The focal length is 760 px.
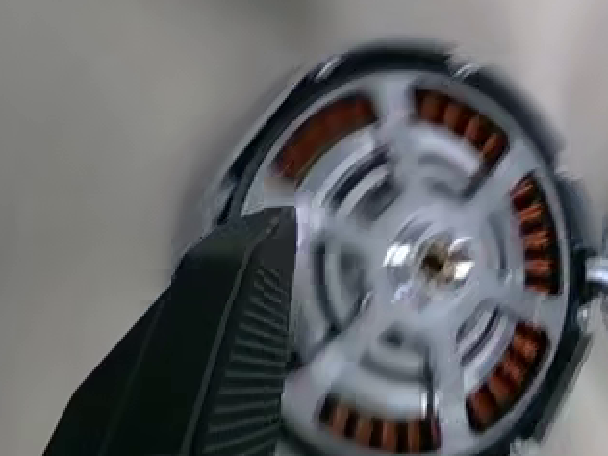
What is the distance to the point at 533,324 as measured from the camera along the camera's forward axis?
15.0cm

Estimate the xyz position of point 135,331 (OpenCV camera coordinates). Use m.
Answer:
(-0.015, 0.010, 0.074)

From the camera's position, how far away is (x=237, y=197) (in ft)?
0.493

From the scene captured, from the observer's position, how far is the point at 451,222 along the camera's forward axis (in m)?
0.150

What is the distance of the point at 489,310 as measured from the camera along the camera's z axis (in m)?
0.149

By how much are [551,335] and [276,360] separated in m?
0.082

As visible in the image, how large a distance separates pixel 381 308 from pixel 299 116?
0.040 meters

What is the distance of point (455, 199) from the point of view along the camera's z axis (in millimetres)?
151

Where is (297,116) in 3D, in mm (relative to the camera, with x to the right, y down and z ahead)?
(-1, -22, 150)

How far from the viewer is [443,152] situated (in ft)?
0.499

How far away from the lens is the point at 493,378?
147 millimetres

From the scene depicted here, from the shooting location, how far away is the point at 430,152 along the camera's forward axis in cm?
15.2

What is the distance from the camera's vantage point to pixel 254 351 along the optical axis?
0.078 metres

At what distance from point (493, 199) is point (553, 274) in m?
0.019

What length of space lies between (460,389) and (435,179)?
41 millimetres

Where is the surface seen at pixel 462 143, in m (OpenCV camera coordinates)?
(0.033, -0.017, 0.153)
